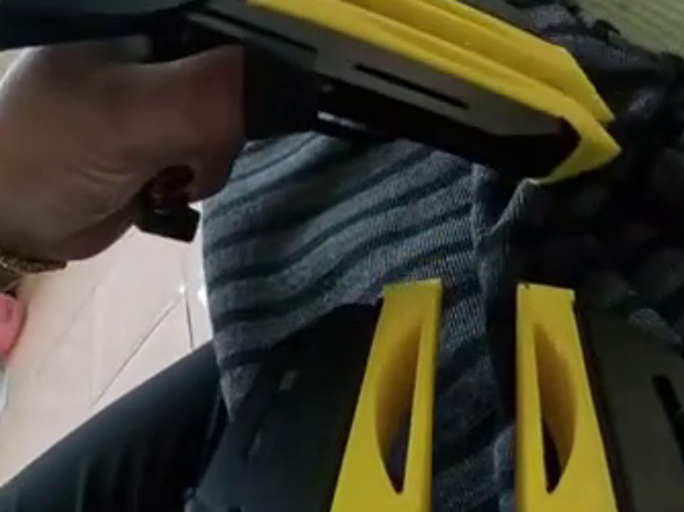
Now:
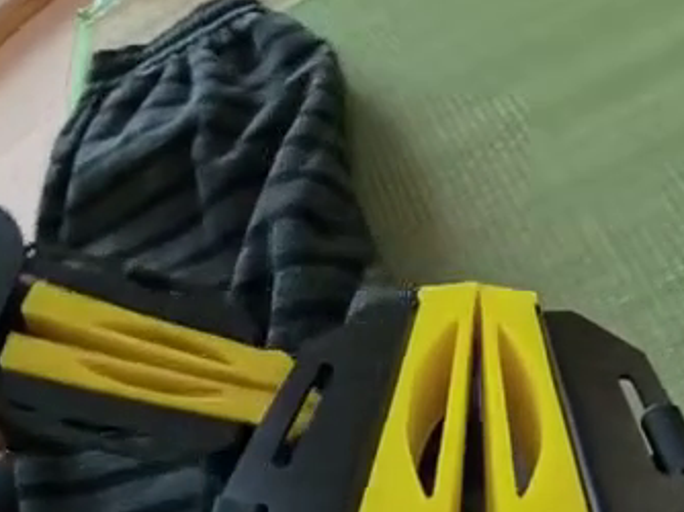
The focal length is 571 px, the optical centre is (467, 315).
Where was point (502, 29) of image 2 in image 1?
out of view
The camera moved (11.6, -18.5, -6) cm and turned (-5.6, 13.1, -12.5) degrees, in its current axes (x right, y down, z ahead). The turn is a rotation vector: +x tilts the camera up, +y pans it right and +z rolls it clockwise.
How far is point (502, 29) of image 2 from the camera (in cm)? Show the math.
In image 1: out of view, so can't triangulate
Depth by eye: about 43.8 cm
